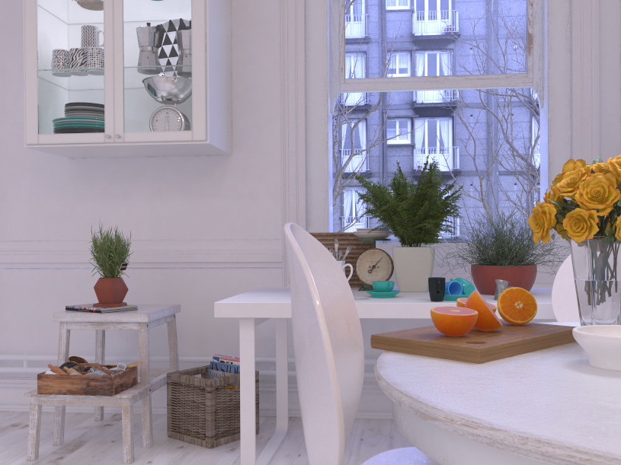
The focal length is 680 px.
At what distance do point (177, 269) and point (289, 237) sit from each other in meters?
2.52

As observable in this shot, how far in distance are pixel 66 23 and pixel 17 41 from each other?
0.61 metres

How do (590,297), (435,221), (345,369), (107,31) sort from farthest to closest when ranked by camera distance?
(107,31) > (435,221) > (590,297) > (345,369)

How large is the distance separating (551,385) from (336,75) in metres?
2.67

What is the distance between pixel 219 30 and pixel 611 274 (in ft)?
7.55

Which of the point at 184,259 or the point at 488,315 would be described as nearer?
the point at 488,315

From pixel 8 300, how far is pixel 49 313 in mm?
228

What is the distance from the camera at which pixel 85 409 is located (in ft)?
10.7

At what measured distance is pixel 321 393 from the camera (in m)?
0.77

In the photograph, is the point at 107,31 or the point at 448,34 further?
the point at 448,34

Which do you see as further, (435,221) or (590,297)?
(435,221)

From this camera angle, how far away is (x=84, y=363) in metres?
2.62

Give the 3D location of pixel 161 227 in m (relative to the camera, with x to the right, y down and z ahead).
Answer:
(-0.72, -0.03, 3.30)

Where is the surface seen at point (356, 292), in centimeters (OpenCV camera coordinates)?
(18, 23, 259)

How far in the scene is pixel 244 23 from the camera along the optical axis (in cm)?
326

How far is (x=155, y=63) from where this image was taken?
290 cm

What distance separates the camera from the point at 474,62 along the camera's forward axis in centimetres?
326

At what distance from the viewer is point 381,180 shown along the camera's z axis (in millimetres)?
6492

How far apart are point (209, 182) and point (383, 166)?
11.3 feet

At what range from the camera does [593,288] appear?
1205 mm

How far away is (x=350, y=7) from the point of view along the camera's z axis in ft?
11.0

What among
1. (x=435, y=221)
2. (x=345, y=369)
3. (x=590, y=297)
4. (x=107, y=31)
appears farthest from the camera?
(x=107, y=31)

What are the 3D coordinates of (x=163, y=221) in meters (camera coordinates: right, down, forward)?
(-0.71, -0.05, 3.30)
